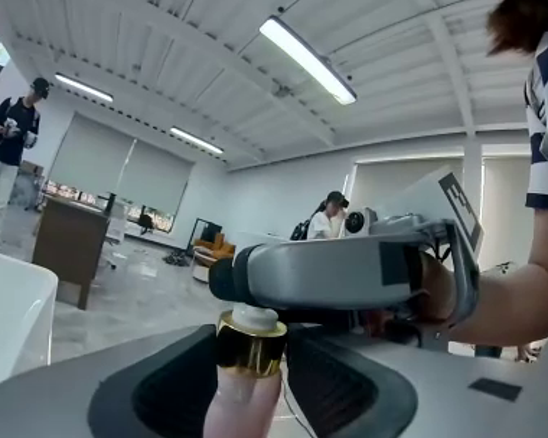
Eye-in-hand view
Prompt: More than 0.71 m between the camera and the point at x=108, y=345?
A: Yes B: No
Response: A

Prompt: More than 4 m between the camera and the point at x=377, y=172?
A: No B: Yes
Response: A

Prompt: More than 1 m between the camera and the point at x=382, y=117?
A: No B: Yes
Response: B

Prompt: More than 2 m between the camera and the point at x=176, y=202?
A: No B: Yes
Response: B

Prompt: More than 7.9 m between the camera and the point at x=149, y=212?
A: Yes B: No
Response: B

Prompt: More than 6 m between the camera and the point at x=67, y=139?
A: No B: Yes
Response: A

Prompt: I need the actual distance from the point at x=382, y=117 to the point at x=149, y=212, not the on-screen one.
A: 4.64 m B: 2.84 m
Response: A

